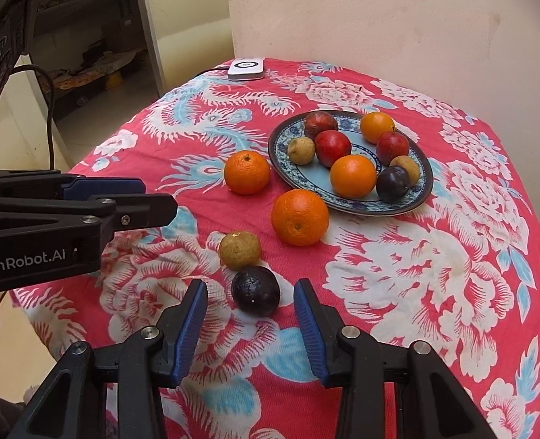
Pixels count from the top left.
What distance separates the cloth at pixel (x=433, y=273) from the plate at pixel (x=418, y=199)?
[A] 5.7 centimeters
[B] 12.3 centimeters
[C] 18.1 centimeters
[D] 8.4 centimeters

A

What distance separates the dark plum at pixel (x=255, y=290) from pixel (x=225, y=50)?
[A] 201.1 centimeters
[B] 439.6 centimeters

A

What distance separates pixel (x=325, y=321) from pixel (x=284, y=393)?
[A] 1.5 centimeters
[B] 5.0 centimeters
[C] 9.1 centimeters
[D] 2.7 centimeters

B

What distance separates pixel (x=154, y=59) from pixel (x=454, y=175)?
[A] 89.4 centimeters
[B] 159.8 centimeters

B

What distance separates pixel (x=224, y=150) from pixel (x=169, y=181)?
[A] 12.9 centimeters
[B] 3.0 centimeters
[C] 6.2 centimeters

C

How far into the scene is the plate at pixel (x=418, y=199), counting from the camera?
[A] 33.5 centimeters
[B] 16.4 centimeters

B

